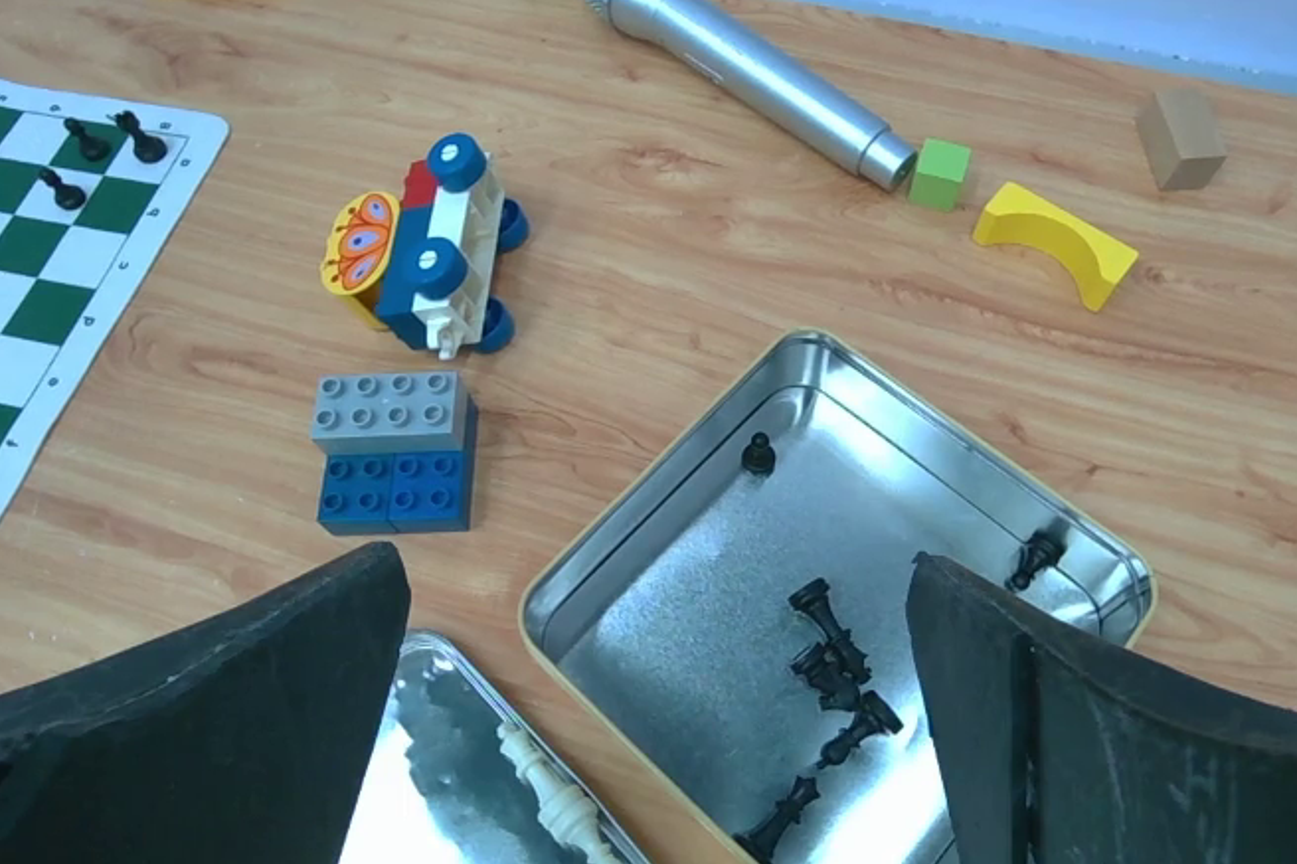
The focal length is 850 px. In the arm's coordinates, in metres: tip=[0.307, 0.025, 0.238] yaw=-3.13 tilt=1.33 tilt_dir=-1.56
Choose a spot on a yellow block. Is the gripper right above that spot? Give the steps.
Yellow block: pixel (1025, 220)
Spot straight below the gripper: (682, 746)
Offset right in the image ~ 0.176 m
Offset up in the image ~ 0.252 m
Image right, in the arm's axes = (cos(yaw), sin(yaw)) = (cos(-3.13), sin(-3.13)) = (-1.000, -0.012)
Image up, in the arm's axes = (-sin(yaw), cos(yaw)) = (0.012, -1.000)
Move = offset right * image right + offset up * image up = 0.176 * (-1.000, -0.012) + 0.252 * (0.012, -1.000) = (-0.173, -0.254) m
Goal = tip + move = (0.307, 0.025) + (-0.173, -0.254) = (0.134, -0.229) m
Distance to move = sqrt((-0.173)**2 + (-0.254)**2) = 0.307 m
Lined up (within 0.02 m)? 0.307 >= 0.02, so no
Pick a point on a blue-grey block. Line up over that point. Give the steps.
Blue-grey block: pixel (384, 414)
Spot straight below the gripper: (682, 746)
Offset right in the image ~ -0.130 m
Offset up in the image ~ 0.137 m
Image right, in the arm's axes = (cos(yaw), sin(yaw)) = (cos(-3.13), sin(-3.13)) = (-1.000, -0.012)
Image up, in the arm's axes = (-sin(yaw), cos(yaw)) = (0.012, -1.000)
Move = offset right * image right + offset up * image up = -0.130 * (-1.000, -0.012) + 0.137 * (0.012, -1.000) = (0.132, -0.135) m
Goal = tip + move = (0.307, 0.025) + (0.132, -0.135) = (0.439, -0.110) m
Distance to move = sqrt(0.132**2 + (-0.135)**2) = 0.189 m
Lined up before the move (within 0.02 m)? 0.189 >= 0.02, so no
